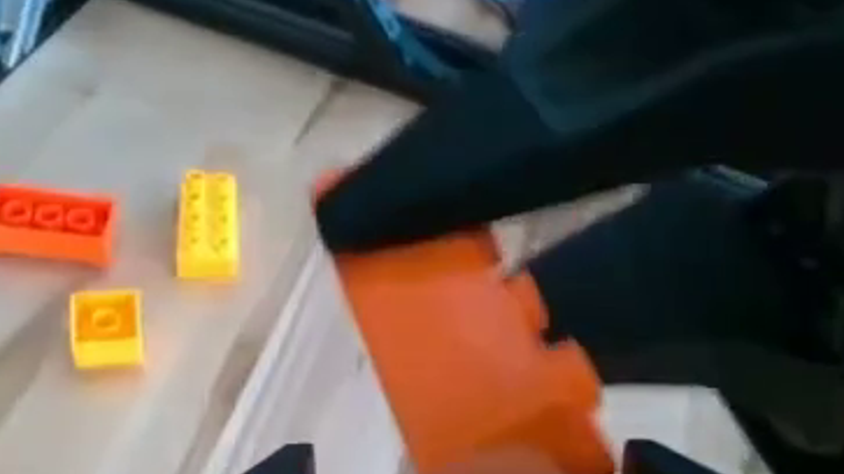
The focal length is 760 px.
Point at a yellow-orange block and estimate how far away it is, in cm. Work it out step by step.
Location: (103, 307)
Edges: (106, 291), (106, 365)
Span in the image = 365 - 291 = 74 px
Real span ≈ 3.7 cm
Depth = focal length · real span / span in the image = 760 · 3.7 / 74 = 38.0 cm
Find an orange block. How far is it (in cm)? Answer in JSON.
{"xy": [43, 224], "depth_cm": 38.9}
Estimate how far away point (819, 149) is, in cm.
10.4
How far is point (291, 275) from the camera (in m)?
0.43
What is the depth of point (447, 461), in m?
0.10
